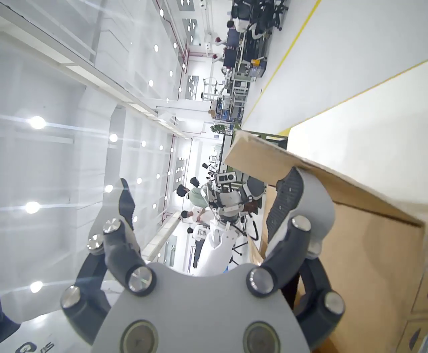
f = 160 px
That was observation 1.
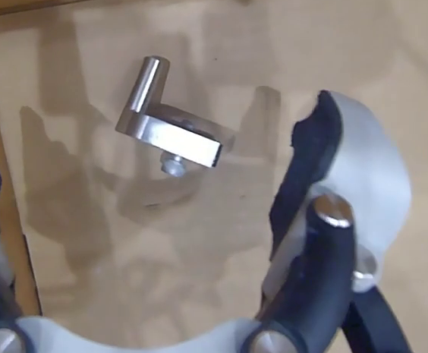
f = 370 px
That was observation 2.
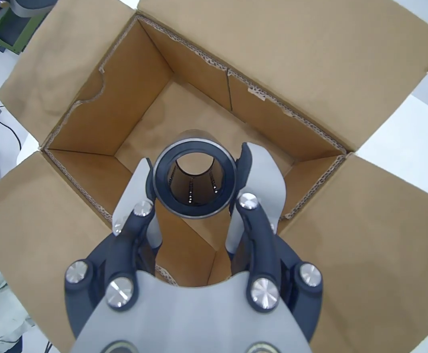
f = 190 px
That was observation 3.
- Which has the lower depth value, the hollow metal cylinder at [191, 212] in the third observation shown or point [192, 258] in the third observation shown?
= hollow metal cylinder at [191, 212] in the third observation shown
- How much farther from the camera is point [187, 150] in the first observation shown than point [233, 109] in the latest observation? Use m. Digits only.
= 7.08
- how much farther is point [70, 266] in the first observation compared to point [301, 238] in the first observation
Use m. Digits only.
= 3.57
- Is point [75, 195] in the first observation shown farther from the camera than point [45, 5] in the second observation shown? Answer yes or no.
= yes
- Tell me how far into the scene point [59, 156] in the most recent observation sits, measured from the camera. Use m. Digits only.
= 0.26
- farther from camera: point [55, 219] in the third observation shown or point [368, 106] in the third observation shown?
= point [55, 219] in the third observation shown
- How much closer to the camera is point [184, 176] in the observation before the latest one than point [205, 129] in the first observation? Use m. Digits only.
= 6.88
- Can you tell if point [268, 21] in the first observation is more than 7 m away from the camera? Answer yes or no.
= no
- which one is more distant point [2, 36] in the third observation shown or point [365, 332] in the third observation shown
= point [2, 36] in the third observation shown
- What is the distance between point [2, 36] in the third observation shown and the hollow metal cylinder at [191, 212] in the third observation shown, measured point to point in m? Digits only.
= 1.85
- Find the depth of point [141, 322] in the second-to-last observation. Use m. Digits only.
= 0.20
